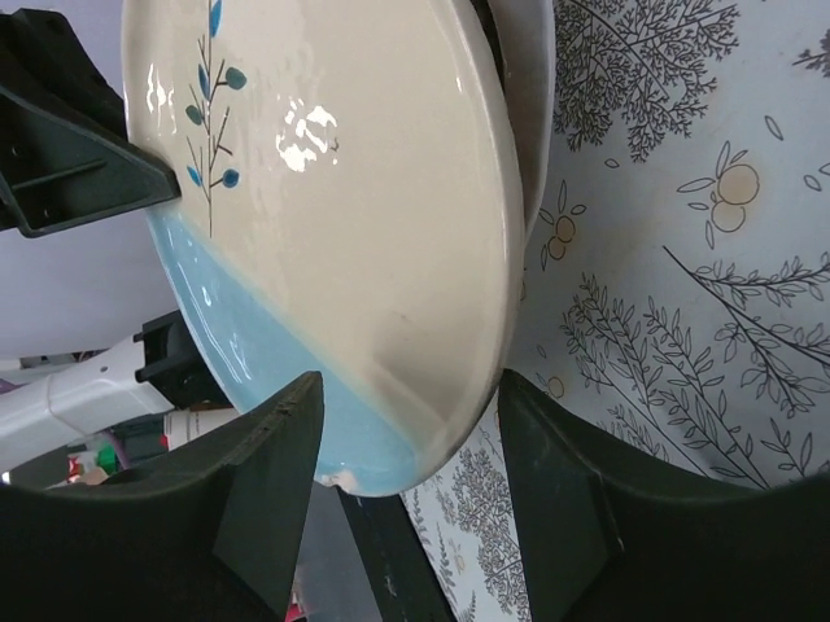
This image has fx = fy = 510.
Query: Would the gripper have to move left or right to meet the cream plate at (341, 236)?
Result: left
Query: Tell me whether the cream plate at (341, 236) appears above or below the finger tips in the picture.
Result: above
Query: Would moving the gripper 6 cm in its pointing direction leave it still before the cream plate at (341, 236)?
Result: no
